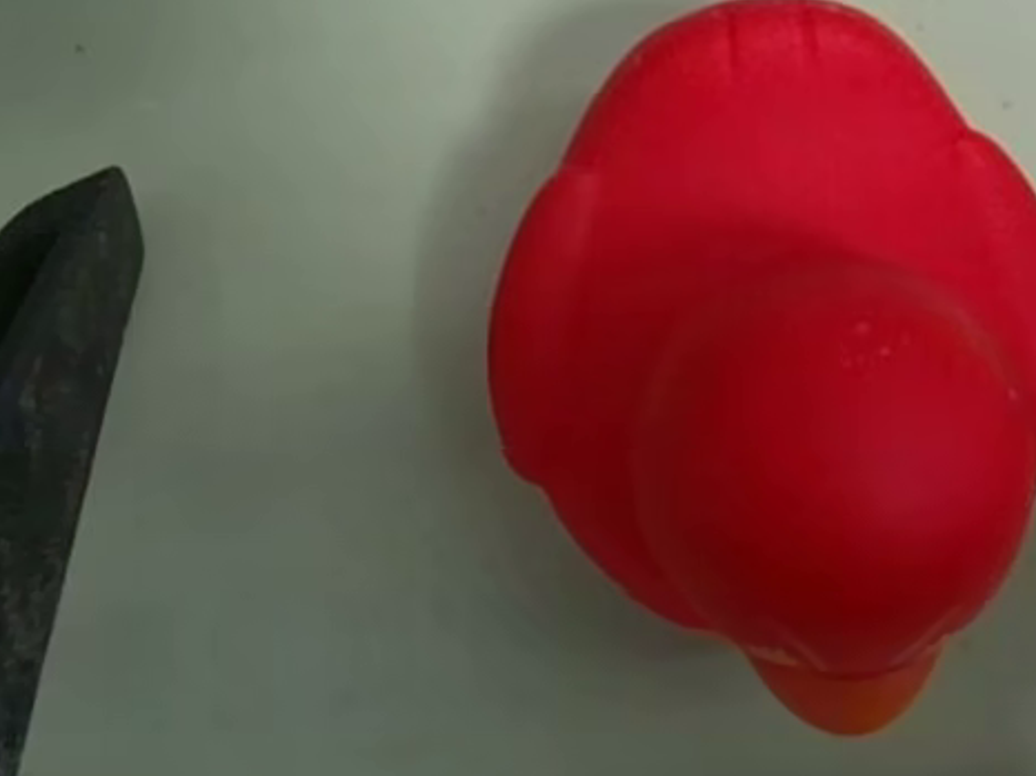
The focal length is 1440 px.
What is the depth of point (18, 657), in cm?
9.3
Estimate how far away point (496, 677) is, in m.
0.13
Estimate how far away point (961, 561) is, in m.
0.09
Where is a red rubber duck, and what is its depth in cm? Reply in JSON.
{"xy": [790, 367], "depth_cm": 8.9}
